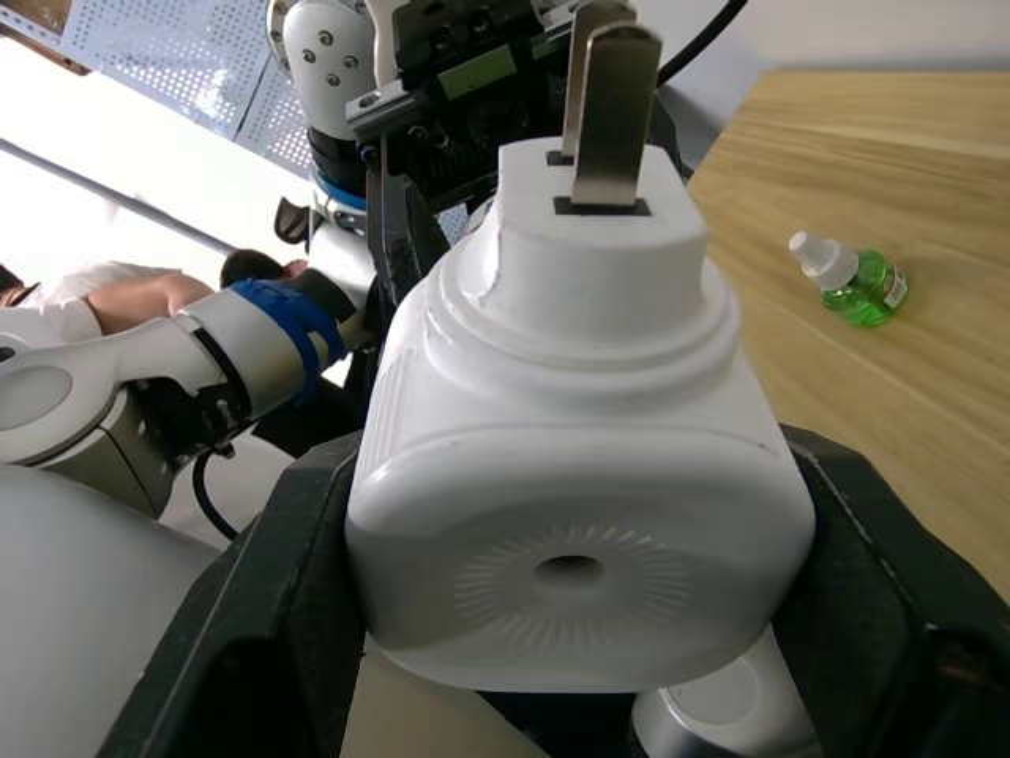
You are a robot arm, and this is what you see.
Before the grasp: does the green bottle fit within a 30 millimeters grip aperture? no
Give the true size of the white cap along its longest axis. Best guess, 46 millimeters.
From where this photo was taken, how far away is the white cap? About 400 millimeters.
